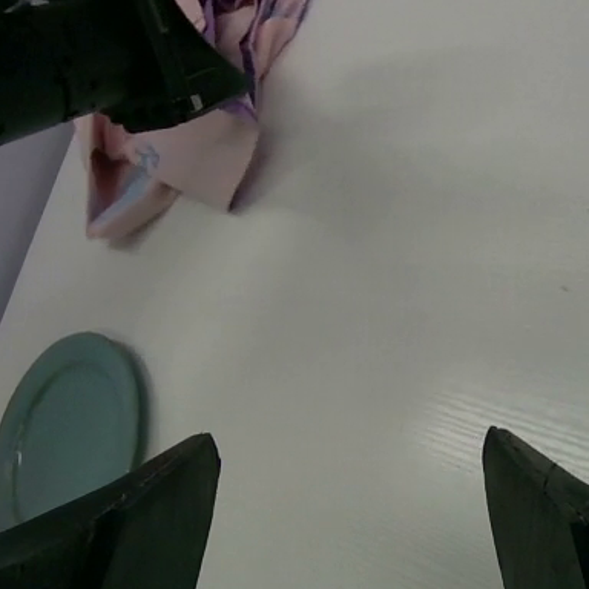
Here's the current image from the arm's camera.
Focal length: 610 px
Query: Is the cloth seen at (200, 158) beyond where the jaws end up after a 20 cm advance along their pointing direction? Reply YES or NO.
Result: YES
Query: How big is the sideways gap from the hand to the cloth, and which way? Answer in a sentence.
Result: To be in line with the cloth, the fingertips should slide 13.9 cm left.
